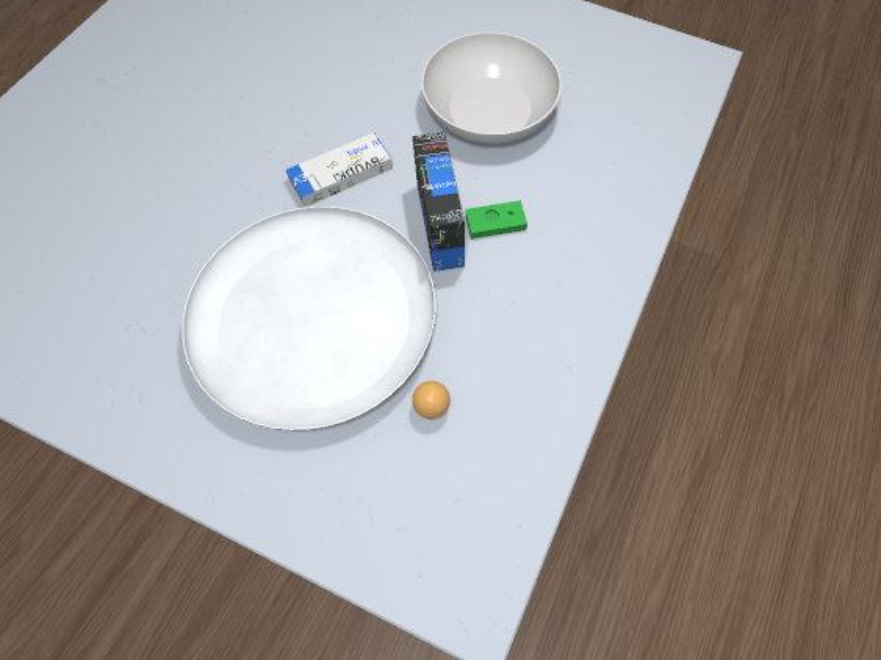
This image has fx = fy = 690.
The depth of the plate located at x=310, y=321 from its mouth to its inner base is 2.4 centimeters.
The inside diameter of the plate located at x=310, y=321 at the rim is 25.8 centimeters.
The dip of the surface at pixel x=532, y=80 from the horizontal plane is 45°.
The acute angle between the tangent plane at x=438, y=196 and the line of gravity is 90°.
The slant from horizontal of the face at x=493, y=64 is 44°.
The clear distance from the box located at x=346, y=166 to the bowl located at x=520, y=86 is 7.2 centimeters.
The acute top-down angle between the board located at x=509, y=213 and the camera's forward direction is 84°.
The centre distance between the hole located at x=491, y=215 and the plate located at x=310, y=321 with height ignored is 23.1 centimeters.
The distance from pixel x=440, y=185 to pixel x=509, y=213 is 11.6 centimeters.
